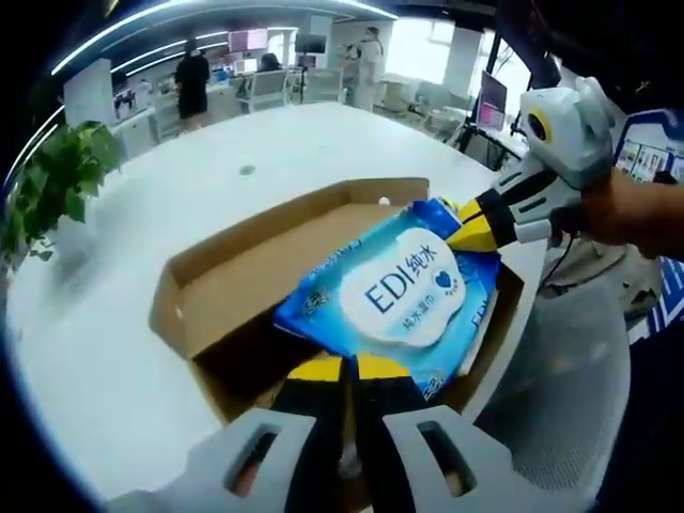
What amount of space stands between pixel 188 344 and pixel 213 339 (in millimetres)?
26

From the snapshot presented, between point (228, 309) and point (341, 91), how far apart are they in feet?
10.72

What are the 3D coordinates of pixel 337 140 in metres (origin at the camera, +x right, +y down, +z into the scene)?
(-0.039, -0.340, 0.609)

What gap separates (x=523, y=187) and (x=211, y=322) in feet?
0.95

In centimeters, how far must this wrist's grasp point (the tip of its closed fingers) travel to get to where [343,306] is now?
2.1

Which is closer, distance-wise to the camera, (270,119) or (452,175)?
(452,175)

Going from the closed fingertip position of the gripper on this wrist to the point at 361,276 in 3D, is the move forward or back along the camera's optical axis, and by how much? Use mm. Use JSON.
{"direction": "forward", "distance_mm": 20}

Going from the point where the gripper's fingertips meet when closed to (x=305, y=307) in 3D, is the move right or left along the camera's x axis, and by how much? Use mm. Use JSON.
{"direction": "left", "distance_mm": 23}

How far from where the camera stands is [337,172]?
47.2 cm

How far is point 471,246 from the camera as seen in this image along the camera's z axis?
6.73 inches

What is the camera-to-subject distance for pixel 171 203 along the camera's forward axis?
358 mm

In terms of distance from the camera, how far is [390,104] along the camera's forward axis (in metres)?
3.95

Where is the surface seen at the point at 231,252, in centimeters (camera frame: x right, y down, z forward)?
(-15.6, -0.3, 26.6)

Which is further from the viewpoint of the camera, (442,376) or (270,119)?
(270,119)

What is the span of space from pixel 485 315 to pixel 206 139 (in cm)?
88.9

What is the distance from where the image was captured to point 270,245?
0.28 metres

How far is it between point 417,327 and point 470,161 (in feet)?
2.46

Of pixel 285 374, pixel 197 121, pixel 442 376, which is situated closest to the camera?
pixel 442 376

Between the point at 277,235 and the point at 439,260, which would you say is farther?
the point at 277,235

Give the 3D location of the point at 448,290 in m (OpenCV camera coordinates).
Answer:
(0.074, 0.026, 0.157)

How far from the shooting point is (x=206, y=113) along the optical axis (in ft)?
6.37

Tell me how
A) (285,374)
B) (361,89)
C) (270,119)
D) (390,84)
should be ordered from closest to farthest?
(285,374), (270,119), (361,89), (390,84)

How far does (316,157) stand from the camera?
51.5 centimetres

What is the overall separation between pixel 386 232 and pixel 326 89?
3.14 m

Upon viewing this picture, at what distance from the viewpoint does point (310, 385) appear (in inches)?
2.98

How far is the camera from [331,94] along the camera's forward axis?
2490 mm

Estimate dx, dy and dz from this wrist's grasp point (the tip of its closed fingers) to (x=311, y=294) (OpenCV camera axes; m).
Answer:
(-0.020, -0.028, 0.003)
